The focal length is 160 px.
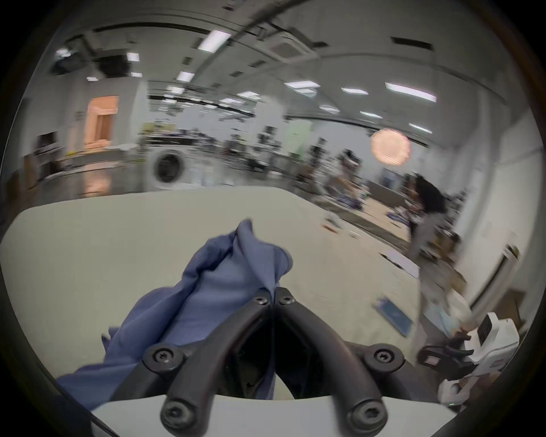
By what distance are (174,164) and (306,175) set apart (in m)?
1.774

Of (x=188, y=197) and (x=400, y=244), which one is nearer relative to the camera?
(x=188, y=197)

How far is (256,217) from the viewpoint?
27.68 inches

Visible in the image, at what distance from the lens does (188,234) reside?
1.548ft

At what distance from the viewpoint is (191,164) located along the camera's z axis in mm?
1751

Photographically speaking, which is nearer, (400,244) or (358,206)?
(400,244)

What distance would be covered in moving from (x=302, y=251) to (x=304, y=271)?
0.100 m

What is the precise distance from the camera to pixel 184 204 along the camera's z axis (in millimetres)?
644

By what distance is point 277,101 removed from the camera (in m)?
6.150

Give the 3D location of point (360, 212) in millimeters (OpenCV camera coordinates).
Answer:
(1021, -80, 1727)

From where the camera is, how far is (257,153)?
4983mm

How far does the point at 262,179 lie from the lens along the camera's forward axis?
168.93 inches

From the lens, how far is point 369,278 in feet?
1.550

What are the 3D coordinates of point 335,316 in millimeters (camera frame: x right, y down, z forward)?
(149, 232, 321)

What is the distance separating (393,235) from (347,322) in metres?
1.489

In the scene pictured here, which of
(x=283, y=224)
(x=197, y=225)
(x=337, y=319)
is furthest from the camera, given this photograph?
(x=283, y=224)

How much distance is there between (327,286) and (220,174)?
12.972ft

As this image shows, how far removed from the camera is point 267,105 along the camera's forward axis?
19.819 feet

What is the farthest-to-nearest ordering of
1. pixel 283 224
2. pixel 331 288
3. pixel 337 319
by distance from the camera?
pixel 283 224 → pixel 331 288 → pixel 337 319

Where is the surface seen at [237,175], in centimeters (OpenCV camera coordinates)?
(-94.7, -114.1, 409.3)

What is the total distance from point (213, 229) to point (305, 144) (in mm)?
5355

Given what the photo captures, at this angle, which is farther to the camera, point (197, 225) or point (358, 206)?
point (358, 206)

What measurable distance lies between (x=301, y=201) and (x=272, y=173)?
377.4 cm
